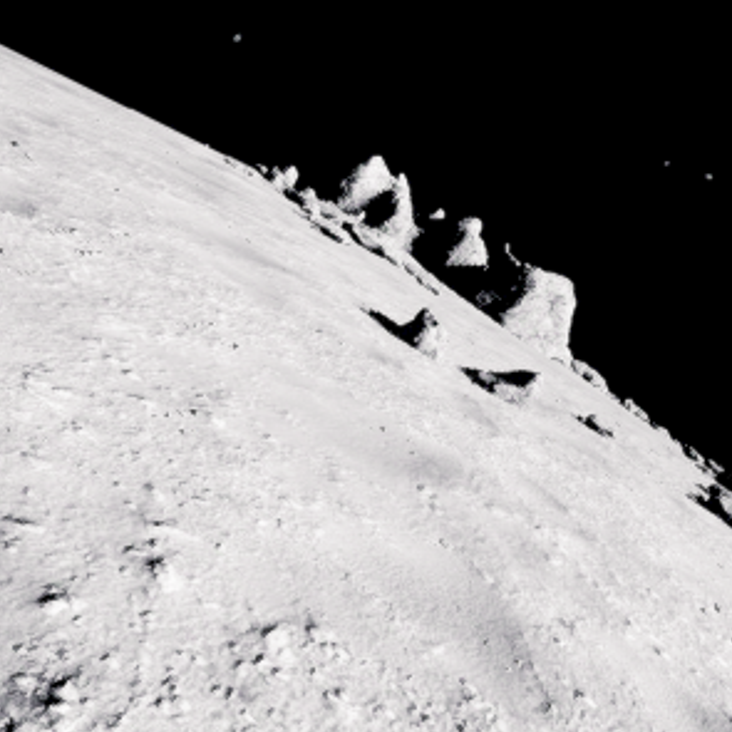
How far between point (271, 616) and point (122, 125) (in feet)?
38.6

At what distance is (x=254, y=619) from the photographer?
2.46 m

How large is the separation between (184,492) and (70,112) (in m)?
9.43

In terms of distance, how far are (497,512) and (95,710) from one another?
10.7 ft

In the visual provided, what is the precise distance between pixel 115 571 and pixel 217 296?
3.77 meters

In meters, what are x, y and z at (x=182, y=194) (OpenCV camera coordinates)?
(-2.18, -2.09, 9.55)

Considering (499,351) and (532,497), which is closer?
(532,497)

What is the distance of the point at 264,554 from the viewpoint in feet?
9.34

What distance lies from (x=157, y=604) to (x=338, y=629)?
62 centimetres

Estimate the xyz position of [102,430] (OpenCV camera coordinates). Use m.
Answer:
(-0.98, 0.22, 3.12)

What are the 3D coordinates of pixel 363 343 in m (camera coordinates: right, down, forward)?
(0.00, -0.24, 7.38)

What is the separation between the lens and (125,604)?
2226 millimetres

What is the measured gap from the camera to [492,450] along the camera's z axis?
6.26 meters

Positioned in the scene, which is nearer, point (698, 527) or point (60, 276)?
point (60, 276)

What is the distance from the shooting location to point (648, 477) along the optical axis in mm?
9581

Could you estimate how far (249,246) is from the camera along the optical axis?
887cm

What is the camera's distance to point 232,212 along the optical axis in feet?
34.8

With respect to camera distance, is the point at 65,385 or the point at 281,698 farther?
the point at 65,385

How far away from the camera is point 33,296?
159 inches

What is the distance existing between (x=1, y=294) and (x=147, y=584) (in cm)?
209

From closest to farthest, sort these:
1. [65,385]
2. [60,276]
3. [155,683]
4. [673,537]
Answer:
[155,683]
[65,385]
[60,276]
[673,537]

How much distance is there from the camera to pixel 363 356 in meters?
6.86

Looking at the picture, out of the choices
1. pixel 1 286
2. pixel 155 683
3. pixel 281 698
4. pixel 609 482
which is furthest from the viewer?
pixel 609 482
